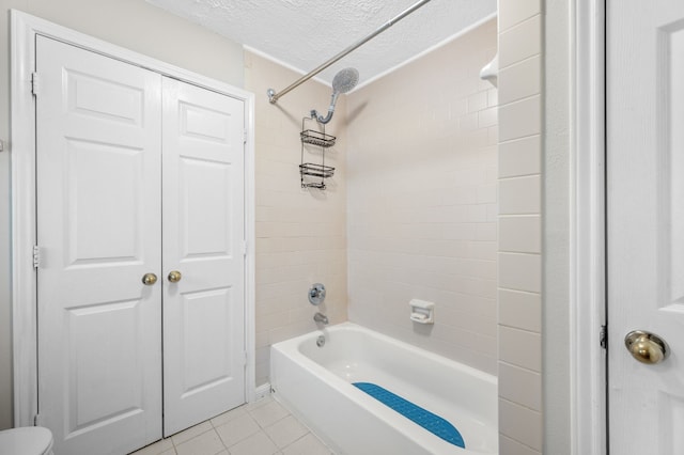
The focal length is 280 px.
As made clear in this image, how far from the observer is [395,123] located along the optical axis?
223 cm

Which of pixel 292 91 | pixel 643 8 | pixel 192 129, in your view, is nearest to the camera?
pixel 643 8

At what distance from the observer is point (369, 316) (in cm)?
243

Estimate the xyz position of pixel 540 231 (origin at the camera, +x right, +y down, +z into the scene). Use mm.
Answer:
(563, 11, 807)

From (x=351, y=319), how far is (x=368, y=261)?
60 centimetres

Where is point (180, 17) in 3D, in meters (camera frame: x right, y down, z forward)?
(-0.98, -1.27, 1.71)

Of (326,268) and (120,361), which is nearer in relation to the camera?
(120,361)

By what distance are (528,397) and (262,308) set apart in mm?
1672

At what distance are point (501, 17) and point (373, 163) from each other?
1.53m

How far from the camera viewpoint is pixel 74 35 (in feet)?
4.51

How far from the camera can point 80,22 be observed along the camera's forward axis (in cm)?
142

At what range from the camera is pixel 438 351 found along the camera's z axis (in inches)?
77.3

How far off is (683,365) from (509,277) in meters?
0.39

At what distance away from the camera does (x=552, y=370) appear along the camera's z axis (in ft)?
2.64

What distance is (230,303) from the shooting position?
1.91 metres

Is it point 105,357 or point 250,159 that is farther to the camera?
point 250,159

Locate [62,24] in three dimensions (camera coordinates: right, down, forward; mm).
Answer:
(-1351, -984, 1372)

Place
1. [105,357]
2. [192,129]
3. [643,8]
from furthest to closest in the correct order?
1. [192,129]
2. [105,357]
3. [643,8]

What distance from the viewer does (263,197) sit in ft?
6.82

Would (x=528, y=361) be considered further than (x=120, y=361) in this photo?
No

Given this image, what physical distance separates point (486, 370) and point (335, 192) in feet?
5.61

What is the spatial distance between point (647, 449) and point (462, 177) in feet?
4.71

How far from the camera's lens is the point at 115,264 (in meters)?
1.51
